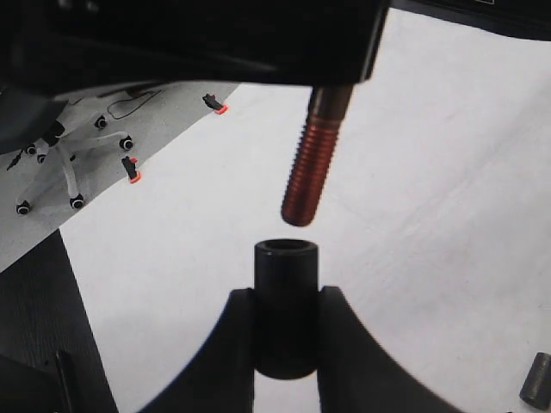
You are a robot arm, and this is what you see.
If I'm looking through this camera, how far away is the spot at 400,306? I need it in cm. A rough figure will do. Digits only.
36
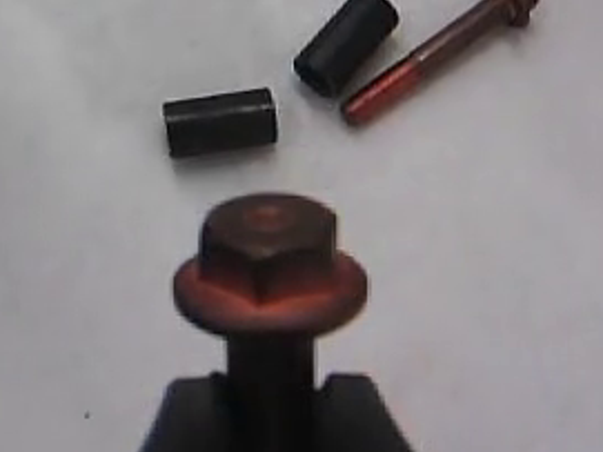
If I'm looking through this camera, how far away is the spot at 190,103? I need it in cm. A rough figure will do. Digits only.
33
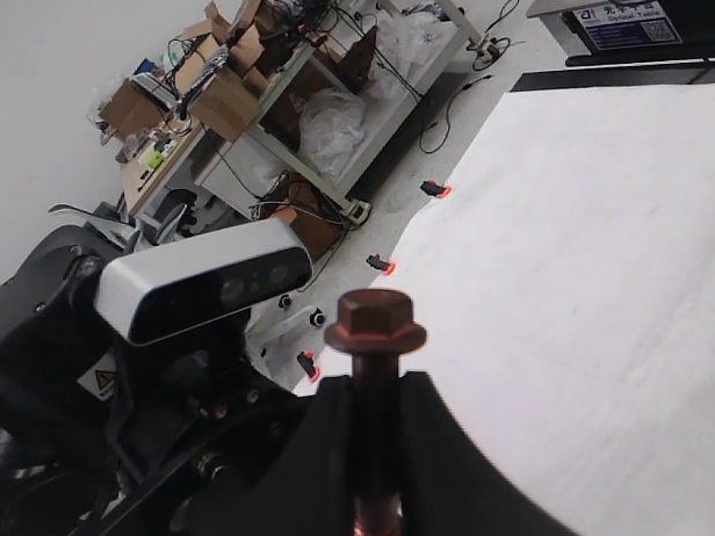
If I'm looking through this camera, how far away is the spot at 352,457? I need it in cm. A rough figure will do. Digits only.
10
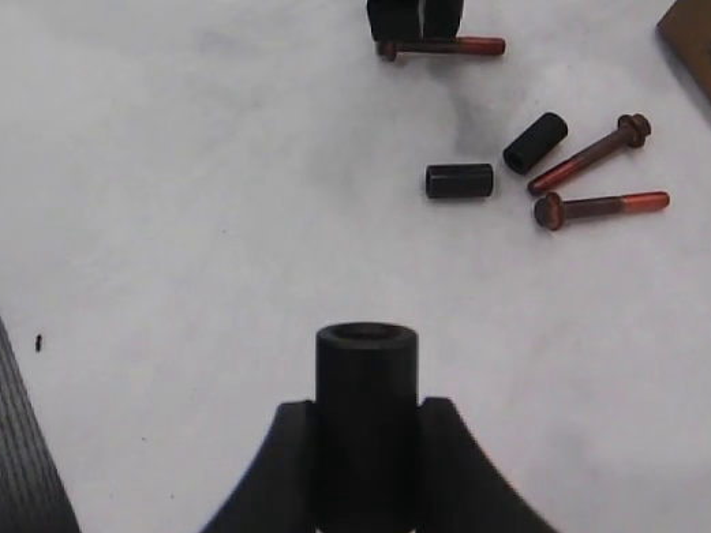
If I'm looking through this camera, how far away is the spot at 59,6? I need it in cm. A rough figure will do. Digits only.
38
